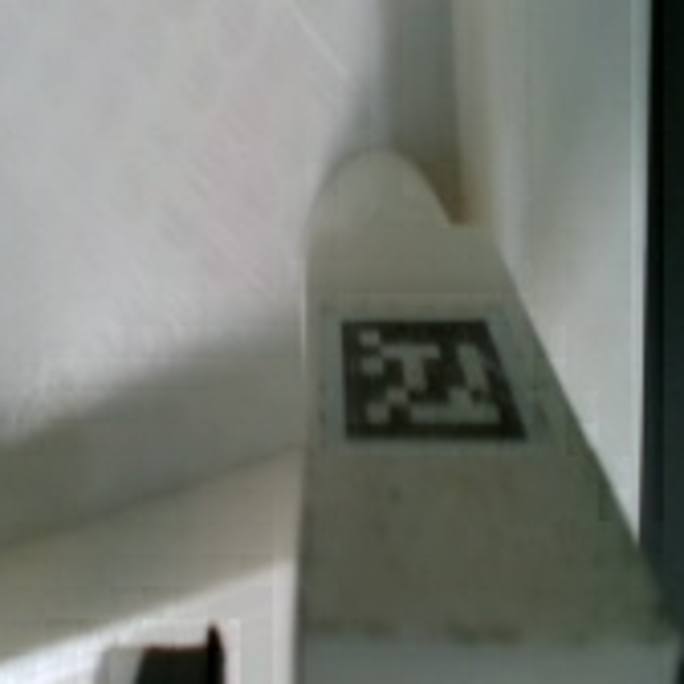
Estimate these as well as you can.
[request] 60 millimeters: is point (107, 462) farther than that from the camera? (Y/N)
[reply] Y.
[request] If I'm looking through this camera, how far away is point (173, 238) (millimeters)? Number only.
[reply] 136
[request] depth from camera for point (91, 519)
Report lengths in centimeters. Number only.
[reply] 14.8
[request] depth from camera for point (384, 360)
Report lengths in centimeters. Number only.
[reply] 8.1
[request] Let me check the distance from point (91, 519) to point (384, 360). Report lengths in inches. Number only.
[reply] 3.7
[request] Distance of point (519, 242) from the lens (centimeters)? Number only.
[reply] 11.3
